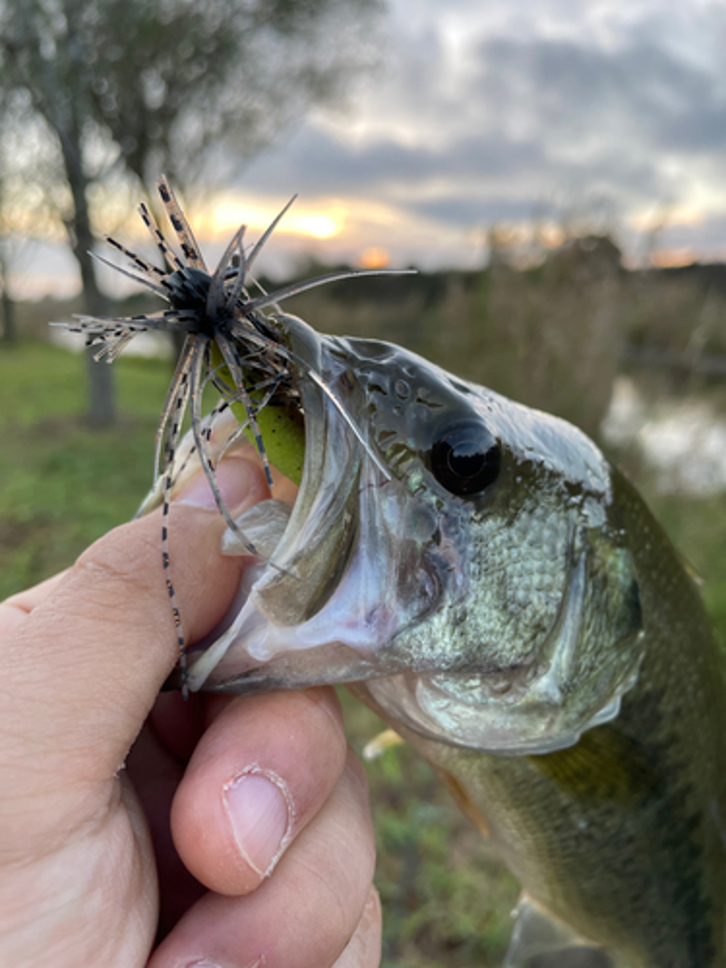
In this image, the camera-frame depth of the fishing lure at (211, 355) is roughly 0.104 m.
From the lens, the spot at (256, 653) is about 0.115 m away.
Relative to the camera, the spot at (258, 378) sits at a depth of 0.109 m.
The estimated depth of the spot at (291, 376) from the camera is 0.110 m.
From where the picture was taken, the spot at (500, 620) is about 0.124 m away.
